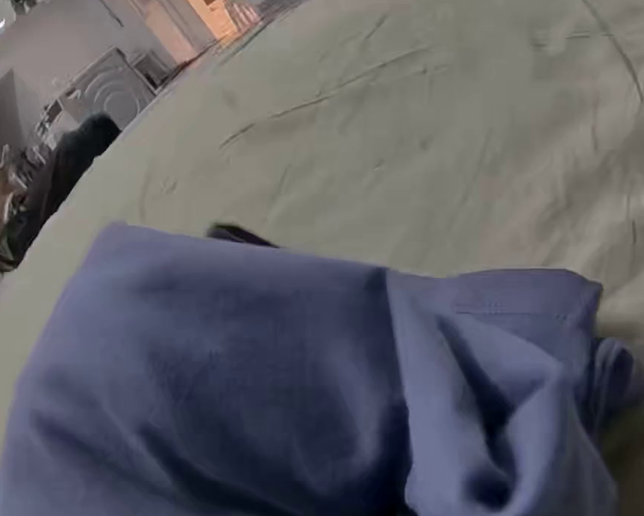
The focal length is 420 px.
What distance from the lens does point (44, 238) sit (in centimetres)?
87.9

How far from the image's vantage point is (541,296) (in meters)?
0.097

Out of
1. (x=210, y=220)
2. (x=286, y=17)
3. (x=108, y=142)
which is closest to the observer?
(x=210, y=220)

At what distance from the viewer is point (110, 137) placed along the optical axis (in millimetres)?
1685

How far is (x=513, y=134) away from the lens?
6.90 inches

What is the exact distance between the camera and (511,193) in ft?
0.502

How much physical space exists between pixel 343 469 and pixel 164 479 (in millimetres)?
54

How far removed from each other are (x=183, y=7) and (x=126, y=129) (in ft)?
23.032

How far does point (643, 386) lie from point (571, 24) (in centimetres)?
25.3

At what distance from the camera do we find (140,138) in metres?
0.794

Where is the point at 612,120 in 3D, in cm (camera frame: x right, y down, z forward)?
(11.9, -6.6, 14.9)

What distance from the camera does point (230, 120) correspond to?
0.438 m

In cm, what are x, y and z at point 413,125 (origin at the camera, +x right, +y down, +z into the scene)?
(4.7, -7.4, 22.5)

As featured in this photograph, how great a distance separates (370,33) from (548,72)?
0.256 m

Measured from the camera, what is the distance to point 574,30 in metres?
0.218

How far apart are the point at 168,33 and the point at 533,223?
8260mm

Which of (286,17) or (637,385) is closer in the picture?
(637,385)

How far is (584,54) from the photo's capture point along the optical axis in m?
0.193

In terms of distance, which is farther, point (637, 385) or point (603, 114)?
point (603, 114)

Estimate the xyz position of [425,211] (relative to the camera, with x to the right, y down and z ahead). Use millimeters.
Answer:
(42, -20, 172)

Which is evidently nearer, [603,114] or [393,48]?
[603,114]

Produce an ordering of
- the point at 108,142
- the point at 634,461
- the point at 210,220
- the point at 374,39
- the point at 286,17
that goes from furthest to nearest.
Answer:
the point at 108,142 > the point at 286,17 > the point at 374,39 > the point at 210,220 > the point at 634,461
